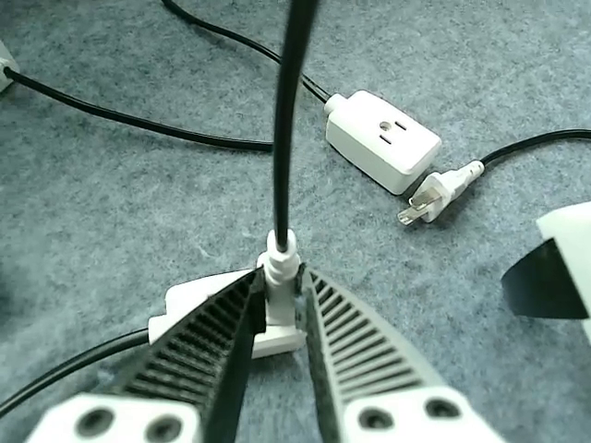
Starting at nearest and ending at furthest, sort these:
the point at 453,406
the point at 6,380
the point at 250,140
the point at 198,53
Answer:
the point at 453,406
the point at 6,380
the point at 250,140
the point at 198,53

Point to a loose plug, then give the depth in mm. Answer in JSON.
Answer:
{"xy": [441, 191], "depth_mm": 176}

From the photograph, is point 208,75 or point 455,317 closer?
point 455,317

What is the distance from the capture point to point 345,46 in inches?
8.86

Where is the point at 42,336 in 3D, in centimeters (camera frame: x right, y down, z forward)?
(-8.9, 4.1, 14.8)

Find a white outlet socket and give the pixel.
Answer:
[188, 308]

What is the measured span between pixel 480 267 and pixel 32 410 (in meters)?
0.174

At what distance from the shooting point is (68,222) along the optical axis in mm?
167

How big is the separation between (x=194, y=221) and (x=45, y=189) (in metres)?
0.063

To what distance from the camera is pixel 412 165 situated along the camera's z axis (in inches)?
6.67

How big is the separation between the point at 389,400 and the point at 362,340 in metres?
0.020

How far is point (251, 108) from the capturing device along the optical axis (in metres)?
0.201

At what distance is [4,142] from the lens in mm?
181

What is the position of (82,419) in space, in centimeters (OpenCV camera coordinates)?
(-3.6, 3.4, 7.1)

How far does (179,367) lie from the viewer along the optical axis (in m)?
0.088

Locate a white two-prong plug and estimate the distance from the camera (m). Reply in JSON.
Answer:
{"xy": [279, 276], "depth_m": 0.125}

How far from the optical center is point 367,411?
0.076 m

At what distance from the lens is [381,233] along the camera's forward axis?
0.177m

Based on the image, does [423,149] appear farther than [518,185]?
No

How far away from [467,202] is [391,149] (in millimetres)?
46
